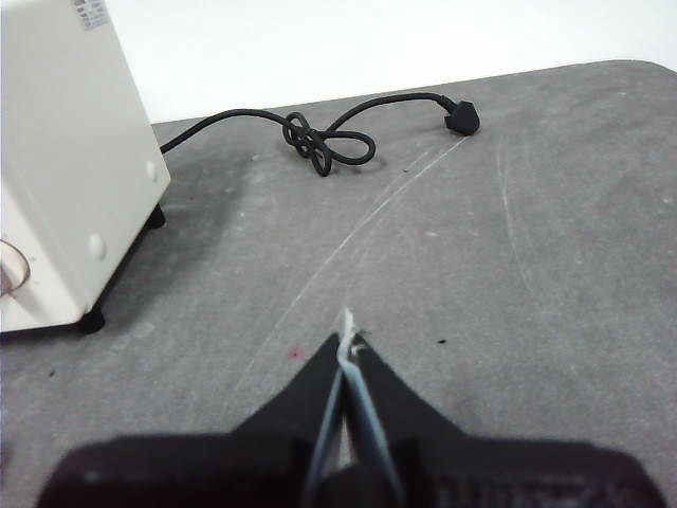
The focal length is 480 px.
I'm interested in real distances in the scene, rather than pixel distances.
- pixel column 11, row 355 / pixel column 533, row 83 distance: 25.8 inches
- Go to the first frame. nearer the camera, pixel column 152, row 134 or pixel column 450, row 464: pixel column 450, row 464
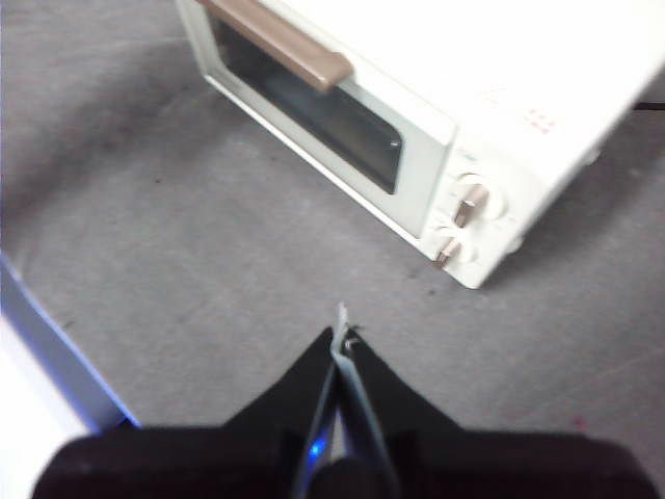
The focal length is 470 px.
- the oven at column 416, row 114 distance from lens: 11.5 inches
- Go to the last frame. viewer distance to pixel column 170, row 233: 18.1 inches
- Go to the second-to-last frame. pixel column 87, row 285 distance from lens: 12.0 inches
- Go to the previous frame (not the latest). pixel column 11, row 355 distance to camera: 12.8 inches
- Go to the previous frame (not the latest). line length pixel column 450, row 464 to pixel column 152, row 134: 17.5 inches
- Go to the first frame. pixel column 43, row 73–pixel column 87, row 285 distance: 5.2 inches
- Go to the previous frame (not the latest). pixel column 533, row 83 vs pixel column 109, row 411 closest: pixel column 109, row 411
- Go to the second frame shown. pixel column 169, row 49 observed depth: 22.1 inches
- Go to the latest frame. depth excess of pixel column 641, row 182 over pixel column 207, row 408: 3.6 inches
